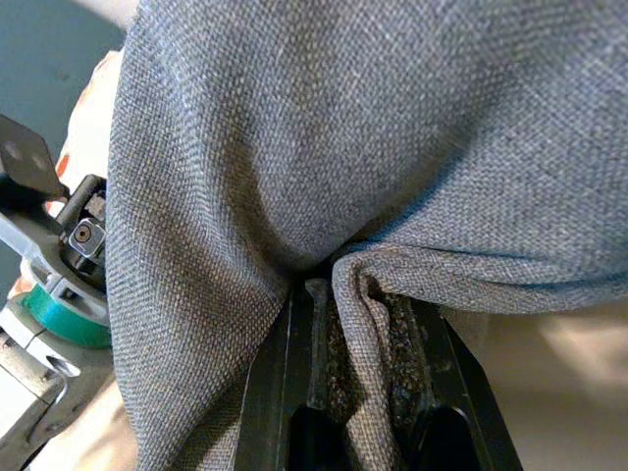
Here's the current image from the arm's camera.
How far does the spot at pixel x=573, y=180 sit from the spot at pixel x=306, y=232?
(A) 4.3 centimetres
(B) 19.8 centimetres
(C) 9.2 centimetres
A
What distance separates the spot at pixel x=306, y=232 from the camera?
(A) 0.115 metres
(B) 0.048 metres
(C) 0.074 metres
C
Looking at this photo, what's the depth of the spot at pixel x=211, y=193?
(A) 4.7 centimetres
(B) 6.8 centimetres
B
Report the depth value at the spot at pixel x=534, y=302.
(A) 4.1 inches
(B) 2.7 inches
B
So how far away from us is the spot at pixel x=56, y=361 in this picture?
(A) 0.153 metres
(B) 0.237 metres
A
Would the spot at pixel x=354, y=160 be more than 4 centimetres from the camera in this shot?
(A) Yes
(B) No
A
